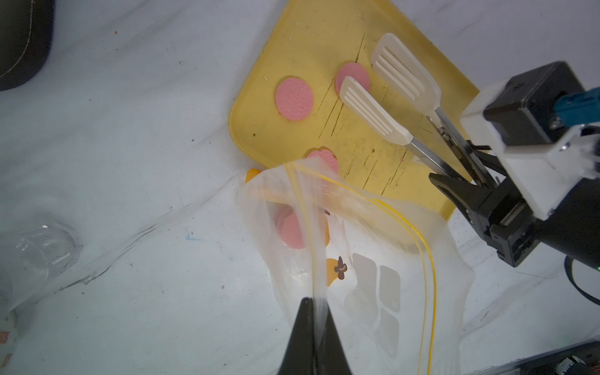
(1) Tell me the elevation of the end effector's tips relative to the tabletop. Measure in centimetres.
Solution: 16.2
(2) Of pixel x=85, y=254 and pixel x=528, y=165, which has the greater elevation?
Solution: pixel x=528, y=165
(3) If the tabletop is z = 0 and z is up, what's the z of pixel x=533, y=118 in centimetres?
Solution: 15.7
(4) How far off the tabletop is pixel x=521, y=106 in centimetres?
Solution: 15.5
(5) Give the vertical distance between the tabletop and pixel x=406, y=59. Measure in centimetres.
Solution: 4.7
